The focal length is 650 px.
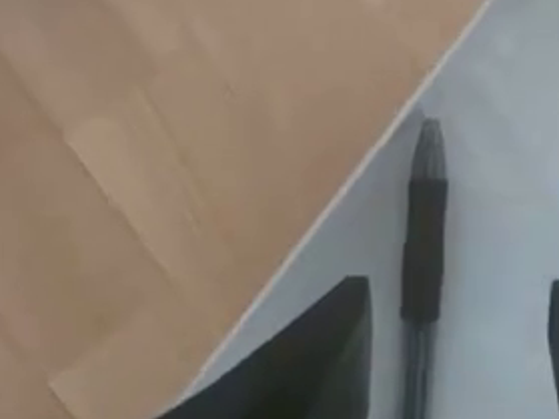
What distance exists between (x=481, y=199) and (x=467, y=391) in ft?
0.181

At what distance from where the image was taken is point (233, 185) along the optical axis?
191mm

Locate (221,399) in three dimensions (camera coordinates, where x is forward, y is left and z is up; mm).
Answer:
(69, 6, -20)

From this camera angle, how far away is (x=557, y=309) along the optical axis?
9.7 cm

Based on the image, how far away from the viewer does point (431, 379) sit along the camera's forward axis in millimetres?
182

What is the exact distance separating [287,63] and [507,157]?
0.221 ft

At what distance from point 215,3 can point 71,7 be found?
0.133ft

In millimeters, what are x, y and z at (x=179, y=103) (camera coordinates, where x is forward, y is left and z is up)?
(193, 27, 30)

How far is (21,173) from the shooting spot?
201 mm

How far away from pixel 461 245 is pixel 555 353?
8.4cm

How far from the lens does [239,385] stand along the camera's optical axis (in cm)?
7.3

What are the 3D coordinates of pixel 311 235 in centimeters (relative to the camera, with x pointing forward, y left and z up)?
(18.7, -1.0, -0.7)

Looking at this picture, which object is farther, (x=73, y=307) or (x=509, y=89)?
(x=73, y=307)

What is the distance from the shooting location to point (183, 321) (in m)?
0.195

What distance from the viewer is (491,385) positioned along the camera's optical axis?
0.589 ft

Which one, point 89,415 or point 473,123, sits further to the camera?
point 89,415

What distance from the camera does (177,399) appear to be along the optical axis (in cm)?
19.6

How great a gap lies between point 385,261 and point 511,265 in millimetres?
36

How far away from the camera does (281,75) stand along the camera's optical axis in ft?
0.616
